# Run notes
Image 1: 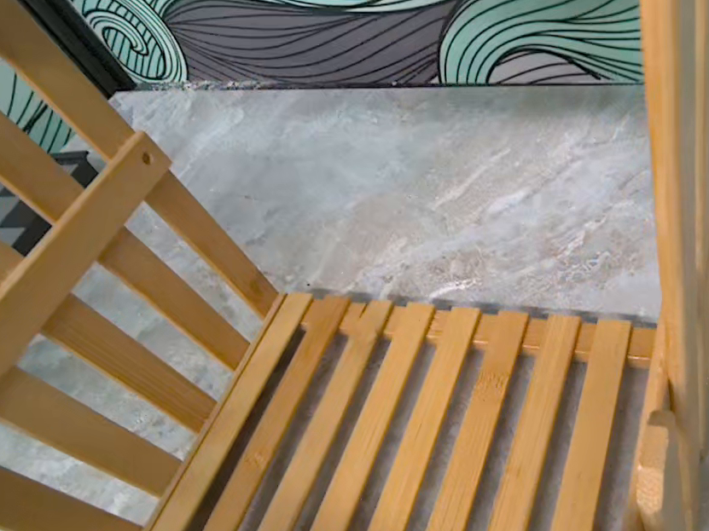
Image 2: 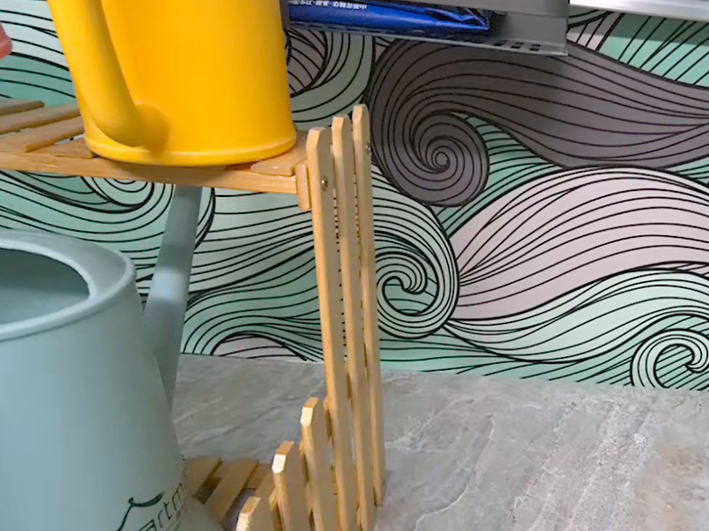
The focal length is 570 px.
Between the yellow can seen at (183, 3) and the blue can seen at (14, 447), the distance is 19.3 cm.
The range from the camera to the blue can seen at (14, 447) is 30.3 cm.
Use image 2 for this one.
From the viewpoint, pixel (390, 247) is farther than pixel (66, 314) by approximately 35.2 cm.
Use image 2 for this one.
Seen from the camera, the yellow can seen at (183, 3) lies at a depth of 28.6 cm.
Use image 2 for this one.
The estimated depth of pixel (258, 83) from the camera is 31.1 cm.
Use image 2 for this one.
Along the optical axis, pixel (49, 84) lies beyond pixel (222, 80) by 40.7 cm.
